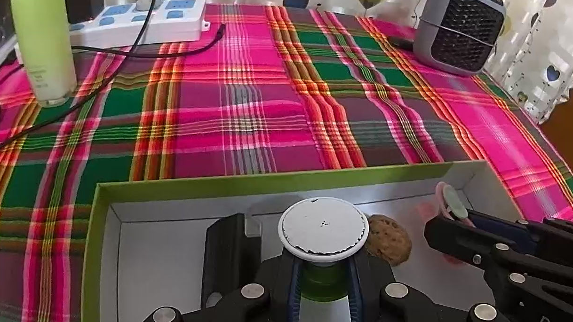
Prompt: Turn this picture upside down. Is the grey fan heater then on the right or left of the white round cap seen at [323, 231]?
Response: left

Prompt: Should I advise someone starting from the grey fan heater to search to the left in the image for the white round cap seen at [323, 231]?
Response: yes

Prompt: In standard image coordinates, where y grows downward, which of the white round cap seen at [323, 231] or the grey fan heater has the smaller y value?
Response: the grey fan heater

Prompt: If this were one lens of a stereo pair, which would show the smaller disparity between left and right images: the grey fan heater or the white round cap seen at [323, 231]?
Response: the grey fan heater

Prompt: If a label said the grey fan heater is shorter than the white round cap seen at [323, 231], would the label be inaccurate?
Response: yes

